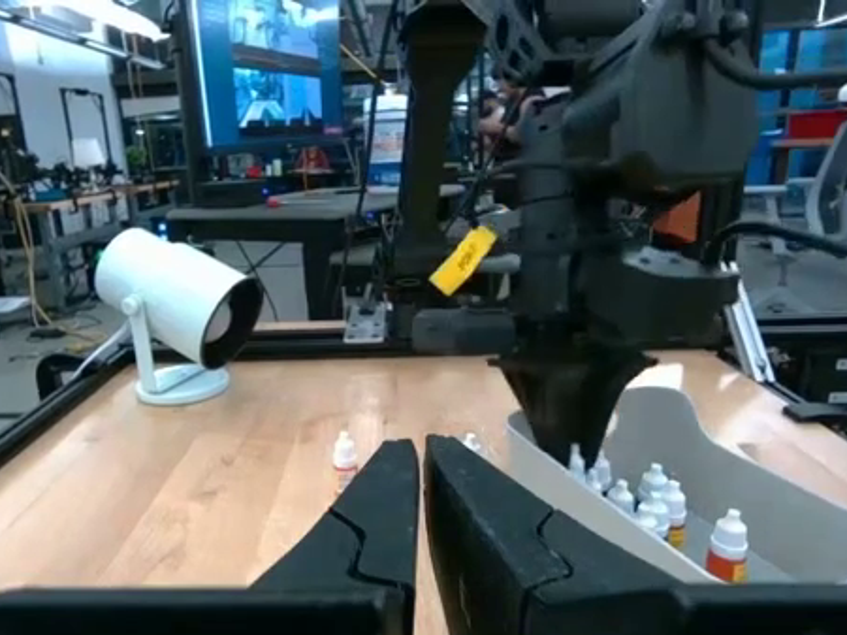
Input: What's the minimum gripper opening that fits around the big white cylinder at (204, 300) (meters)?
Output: 0.096 m
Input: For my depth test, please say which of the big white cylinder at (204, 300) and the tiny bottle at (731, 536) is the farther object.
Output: the big white cylinder
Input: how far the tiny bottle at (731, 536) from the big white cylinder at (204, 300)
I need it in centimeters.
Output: 45.6 cm
